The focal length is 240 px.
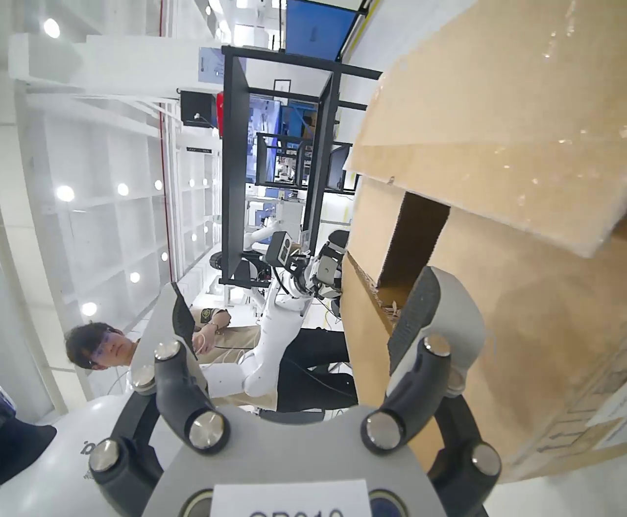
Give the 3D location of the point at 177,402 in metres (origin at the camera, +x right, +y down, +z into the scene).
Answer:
(-0.035, 0.039, 0.064)

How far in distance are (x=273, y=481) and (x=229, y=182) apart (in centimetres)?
86.2

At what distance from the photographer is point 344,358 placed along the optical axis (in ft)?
3.26

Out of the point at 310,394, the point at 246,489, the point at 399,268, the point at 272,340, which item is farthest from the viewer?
the point at 310,394

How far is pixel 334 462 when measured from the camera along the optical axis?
56 mm

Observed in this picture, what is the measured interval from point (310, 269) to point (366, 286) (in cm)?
21.0

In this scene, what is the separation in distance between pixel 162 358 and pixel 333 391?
3.247 ft

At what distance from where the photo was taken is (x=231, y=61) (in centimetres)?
69.4

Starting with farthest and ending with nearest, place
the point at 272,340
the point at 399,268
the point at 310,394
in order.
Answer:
the point at 310,394 > the point at 272,340 > the point at 399,268

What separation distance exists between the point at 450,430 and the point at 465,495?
0.67 inches

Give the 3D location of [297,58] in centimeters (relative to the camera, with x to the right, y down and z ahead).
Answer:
(-2.3, -63.7, 70.7)

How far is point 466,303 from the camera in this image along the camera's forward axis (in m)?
0.08

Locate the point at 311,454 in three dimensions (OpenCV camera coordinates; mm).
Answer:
(2, 48, 58)

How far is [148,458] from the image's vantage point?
6.7 centimetres

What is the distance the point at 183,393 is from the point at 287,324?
58.8 centimetres

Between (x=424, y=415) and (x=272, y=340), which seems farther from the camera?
(x=272, y=340)

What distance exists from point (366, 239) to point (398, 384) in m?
0.26

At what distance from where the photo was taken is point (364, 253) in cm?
31.0

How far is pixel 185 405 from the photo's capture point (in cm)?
6.4

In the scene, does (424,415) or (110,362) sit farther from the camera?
(110,362)

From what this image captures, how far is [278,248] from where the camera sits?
17.43 inches

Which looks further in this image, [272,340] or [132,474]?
[272,340]

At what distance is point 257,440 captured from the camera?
61 millimetres
